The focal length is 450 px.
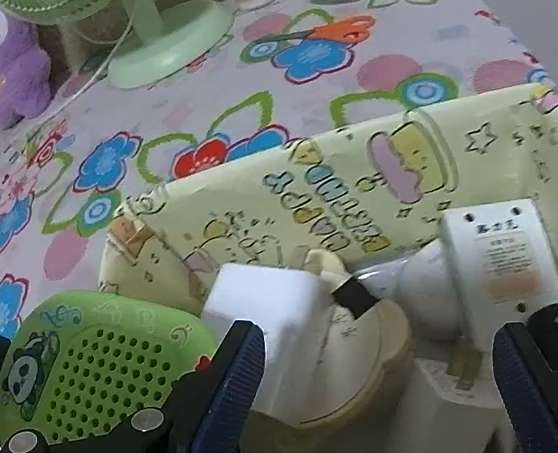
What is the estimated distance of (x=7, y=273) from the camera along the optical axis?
1.227 feet

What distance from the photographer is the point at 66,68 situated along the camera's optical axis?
636 millimetres

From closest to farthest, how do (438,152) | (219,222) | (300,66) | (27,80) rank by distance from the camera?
(438,152)
(219,222)
(300,66)
(27,80)

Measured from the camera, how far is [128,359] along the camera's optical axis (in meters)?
0.132

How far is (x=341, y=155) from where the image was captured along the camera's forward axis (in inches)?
6.98

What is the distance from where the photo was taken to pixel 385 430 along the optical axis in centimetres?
18.3

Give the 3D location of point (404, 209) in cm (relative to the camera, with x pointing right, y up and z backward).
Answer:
(5.6, 0.8, -19.7)

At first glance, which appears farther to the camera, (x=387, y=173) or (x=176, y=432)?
(x=387, y=173)

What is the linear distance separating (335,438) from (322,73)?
0.298 m

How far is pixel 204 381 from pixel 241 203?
0.351 feet

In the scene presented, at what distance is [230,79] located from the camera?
0.425 metres

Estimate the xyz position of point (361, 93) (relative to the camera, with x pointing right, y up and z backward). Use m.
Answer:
(0.063, 0.107, -0.343)

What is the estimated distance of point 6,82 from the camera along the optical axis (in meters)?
0.525

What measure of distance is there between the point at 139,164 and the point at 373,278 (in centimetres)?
25.2

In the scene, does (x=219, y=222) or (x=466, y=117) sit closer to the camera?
(x=466, y=117)

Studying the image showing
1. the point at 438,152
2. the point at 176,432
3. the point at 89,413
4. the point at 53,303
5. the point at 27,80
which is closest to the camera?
the point at 176,432

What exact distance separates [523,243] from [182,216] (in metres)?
0.148

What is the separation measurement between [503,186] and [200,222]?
0.139 meters

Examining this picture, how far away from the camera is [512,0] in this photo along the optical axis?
1.896 feet

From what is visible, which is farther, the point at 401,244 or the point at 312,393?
the point at 401,244

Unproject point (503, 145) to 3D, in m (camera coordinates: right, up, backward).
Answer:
(0.096, 0.035, -0.174)

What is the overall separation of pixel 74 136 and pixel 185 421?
1.556ft

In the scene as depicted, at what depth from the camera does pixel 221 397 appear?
0.297 ft
